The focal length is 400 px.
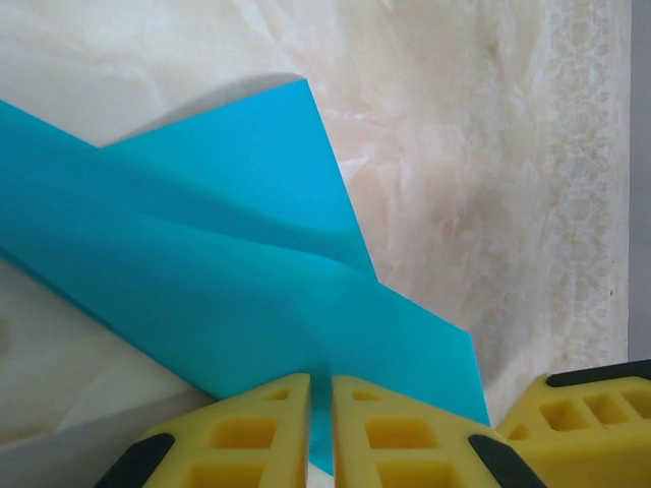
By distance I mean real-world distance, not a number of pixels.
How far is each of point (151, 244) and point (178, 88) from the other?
30 millimetres

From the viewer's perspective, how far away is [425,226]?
0.140 meters

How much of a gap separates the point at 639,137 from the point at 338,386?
0.545 metres

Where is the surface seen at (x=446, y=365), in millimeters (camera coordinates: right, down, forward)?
(37, 35, 117)

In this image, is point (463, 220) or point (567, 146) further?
point (567, 146)

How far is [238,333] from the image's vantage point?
0.083 meters

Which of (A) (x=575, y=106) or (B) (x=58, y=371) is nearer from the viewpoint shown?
(B) (x=58, y=371)

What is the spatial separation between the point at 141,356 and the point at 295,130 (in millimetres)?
59

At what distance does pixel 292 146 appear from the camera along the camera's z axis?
3.69 inches

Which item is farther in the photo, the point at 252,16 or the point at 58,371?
the point at 252,16

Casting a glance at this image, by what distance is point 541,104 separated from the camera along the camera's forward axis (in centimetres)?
22.7

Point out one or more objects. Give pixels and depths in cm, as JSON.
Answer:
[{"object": "teal paper sheet", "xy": [234, 285], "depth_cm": 8.2}]

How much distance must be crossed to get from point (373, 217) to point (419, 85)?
5.2 cm

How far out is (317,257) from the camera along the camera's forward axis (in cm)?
9.7

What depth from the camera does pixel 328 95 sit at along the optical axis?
104mm

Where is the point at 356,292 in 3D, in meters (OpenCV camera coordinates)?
(0.010, 0.011, 0.103)

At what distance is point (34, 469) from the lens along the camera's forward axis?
6.1 centimetres

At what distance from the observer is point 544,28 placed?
0.748 feet
